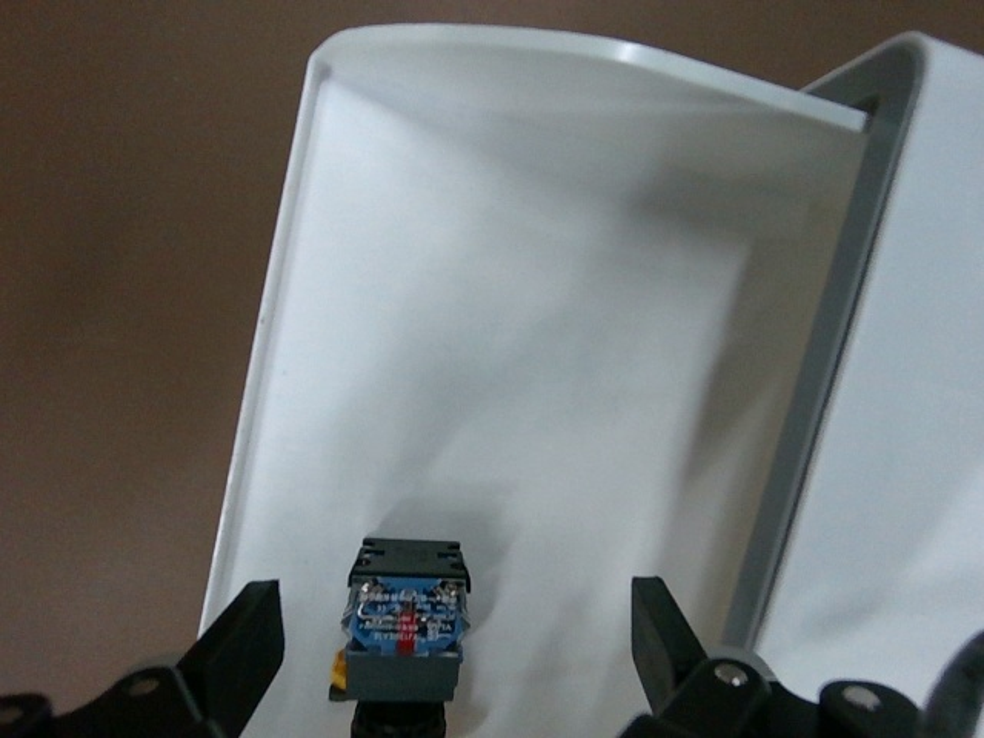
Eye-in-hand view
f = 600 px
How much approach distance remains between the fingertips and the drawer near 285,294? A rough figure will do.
Approximately 3 cm.
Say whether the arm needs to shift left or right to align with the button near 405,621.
Left.
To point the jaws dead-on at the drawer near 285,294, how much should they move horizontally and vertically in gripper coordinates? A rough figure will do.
Left by 5 cm; up by 8 cm.
